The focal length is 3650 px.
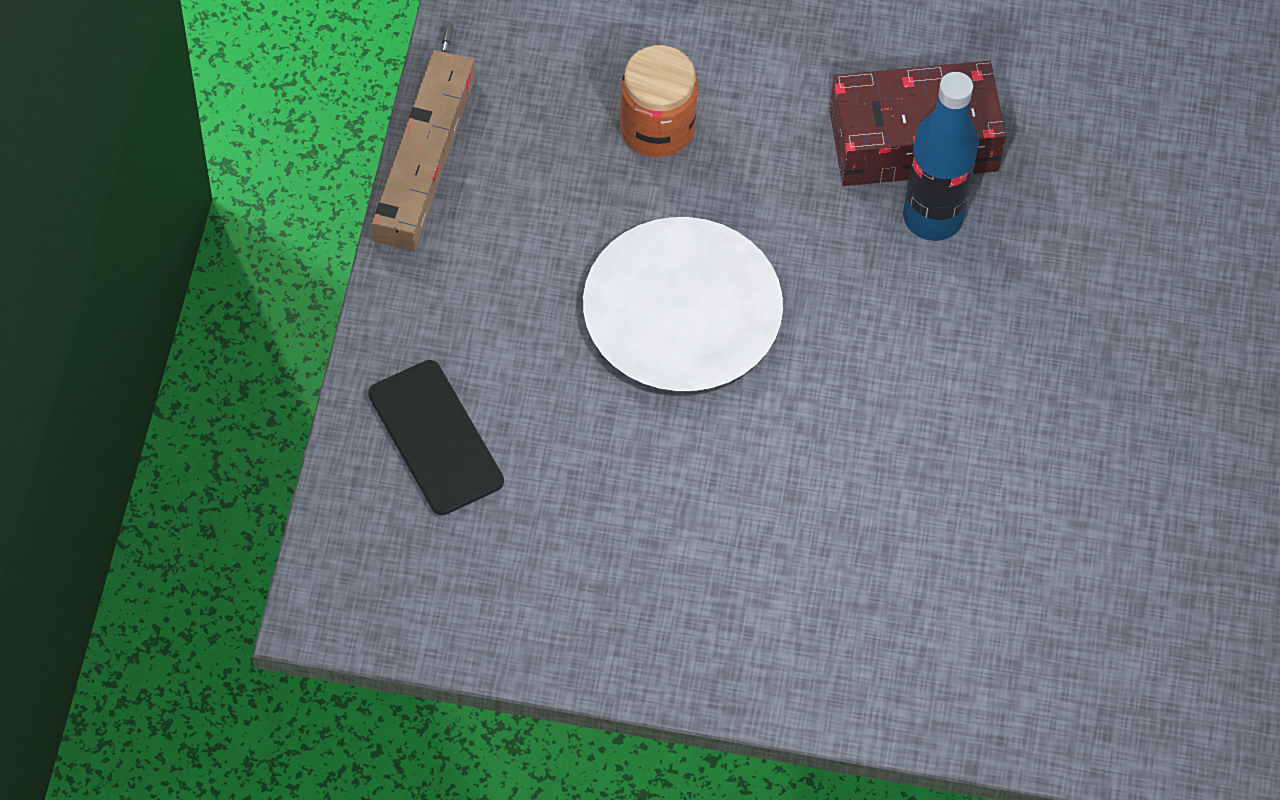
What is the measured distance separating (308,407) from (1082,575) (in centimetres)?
134.9

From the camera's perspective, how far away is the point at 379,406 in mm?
3444

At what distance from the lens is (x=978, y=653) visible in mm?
3346

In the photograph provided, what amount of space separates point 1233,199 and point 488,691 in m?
0.894

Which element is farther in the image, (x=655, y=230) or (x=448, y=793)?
(x=448, y=793)

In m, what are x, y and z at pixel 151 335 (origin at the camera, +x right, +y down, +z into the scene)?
(-0.583, -0.077, 4.355)

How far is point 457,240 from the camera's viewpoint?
3541 mm

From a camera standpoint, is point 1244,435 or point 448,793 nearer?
point 1244,435

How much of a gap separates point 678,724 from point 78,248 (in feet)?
3.211

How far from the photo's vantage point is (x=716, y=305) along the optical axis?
3.508m

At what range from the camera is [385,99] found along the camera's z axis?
4.660 metres

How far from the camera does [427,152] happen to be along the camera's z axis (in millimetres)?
3545

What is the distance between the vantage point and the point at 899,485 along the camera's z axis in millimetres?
3425

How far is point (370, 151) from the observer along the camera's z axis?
15.166 feet

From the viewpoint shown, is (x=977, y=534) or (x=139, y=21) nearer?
(x=977, y=534)

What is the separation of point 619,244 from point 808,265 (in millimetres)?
184

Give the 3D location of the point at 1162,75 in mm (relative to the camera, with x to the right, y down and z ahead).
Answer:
(522, -324, 3646)

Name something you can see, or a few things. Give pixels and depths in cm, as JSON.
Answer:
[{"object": "bottle", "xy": [942, 163], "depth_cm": 342.8}, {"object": "box", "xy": [895, 115], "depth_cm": 353.9}]
